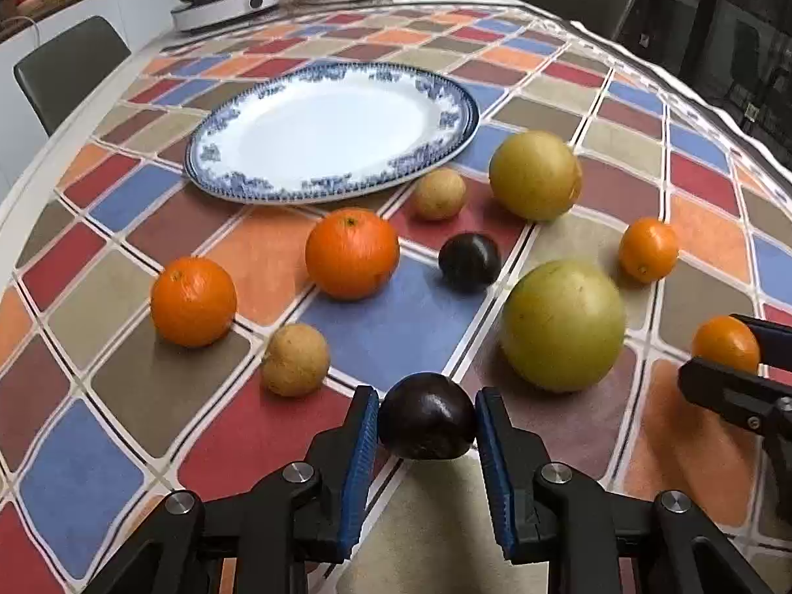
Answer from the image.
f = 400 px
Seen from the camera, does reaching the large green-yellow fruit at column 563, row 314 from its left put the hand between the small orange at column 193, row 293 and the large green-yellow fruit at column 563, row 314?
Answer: yes
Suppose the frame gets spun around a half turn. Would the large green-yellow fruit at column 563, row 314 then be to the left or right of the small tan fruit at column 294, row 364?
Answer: left
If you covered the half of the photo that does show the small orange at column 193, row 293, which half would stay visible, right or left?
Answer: right
